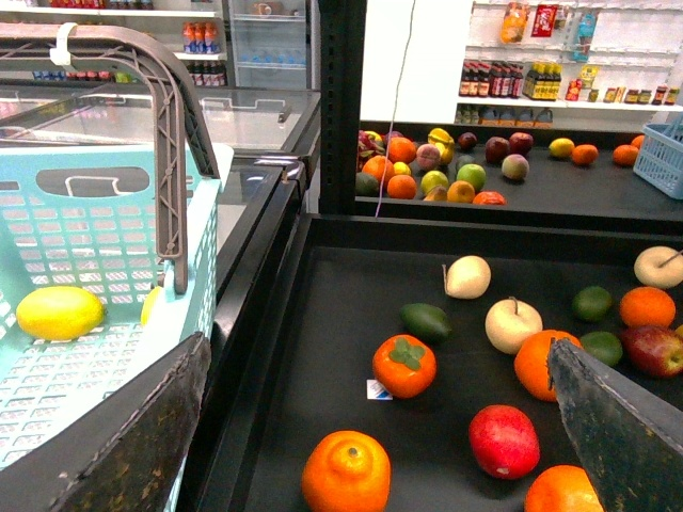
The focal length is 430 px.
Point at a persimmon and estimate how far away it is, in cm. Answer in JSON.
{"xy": [402, 365], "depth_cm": 57.6}
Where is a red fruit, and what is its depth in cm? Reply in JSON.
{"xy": [504, 438], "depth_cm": 47.8}
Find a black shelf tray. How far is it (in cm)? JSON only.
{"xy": [320, 342], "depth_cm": 69.1}
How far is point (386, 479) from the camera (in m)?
0.44
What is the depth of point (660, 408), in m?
0.07
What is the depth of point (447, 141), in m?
1.53
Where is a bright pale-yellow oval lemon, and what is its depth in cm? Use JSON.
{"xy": [59, 310], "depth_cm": 43.4}
